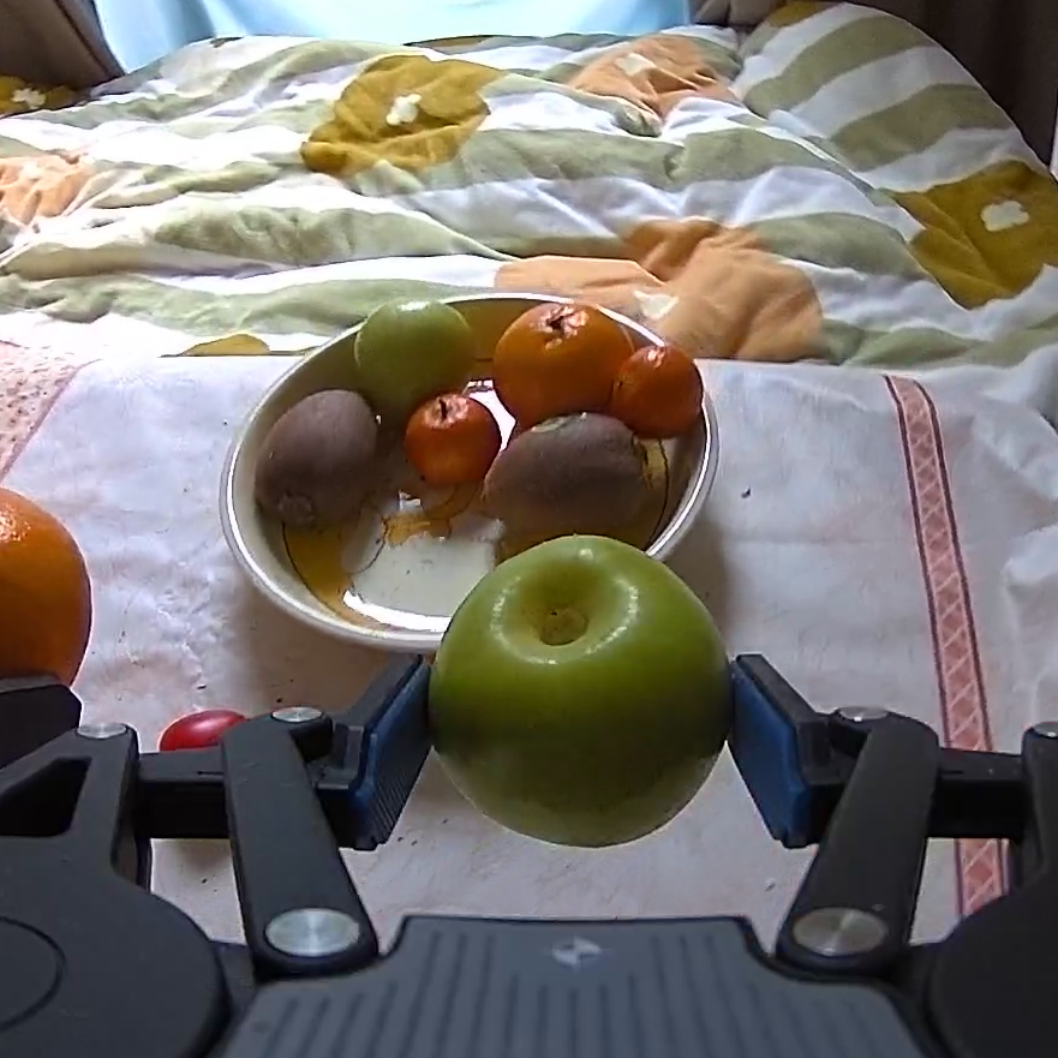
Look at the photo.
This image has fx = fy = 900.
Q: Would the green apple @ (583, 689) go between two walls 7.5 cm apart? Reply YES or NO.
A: YES
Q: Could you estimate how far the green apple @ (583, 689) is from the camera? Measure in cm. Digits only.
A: 11.7
